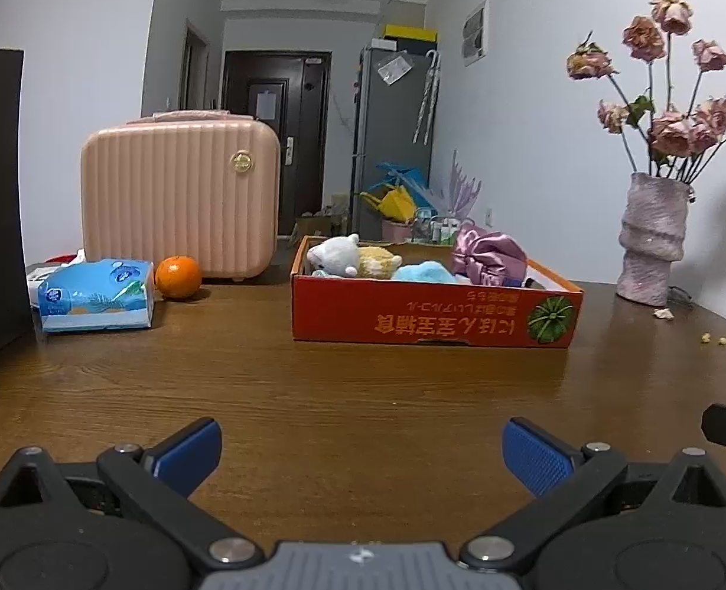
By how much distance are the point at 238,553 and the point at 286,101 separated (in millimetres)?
5074

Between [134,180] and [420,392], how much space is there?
19.39 inches

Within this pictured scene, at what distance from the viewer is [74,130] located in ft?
7.707

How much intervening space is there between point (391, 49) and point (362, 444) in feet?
10.555

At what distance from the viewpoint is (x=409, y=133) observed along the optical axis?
3105 millimetres

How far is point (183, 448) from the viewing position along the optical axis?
10.9cm

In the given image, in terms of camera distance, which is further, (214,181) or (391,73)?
(391,73)

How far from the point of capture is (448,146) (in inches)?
109.24

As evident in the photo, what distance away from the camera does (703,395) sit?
381mm

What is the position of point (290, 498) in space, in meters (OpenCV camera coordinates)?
(-0.043, 0.120, 0.241)

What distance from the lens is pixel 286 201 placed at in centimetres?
491.2

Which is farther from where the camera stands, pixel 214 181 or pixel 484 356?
pixel 214 181

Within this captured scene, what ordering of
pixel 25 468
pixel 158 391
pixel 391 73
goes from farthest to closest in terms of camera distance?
1. pixel 391 73
2. pixel 158 391
3. pixel 25 468

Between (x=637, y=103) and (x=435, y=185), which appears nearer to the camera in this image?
(x=637, y=103)

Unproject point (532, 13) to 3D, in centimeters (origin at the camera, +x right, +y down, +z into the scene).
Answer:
(71.9, -120.9, 151.1)

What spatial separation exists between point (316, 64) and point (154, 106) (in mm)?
2384

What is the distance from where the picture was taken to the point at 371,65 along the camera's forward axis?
9.547 ft

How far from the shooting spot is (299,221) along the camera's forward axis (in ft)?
14.678

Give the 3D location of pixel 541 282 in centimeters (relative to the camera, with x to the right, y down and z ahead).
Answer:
(24.5, -1.9, 57.2)

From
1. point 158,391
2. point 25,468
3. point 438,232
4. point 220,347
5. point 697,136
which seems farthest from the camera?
point 438,232

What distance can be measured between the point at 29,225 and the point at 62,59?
1198mm

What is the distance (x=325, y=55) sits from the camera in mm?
4412

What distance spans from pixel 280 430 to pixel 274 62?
4.965 metres
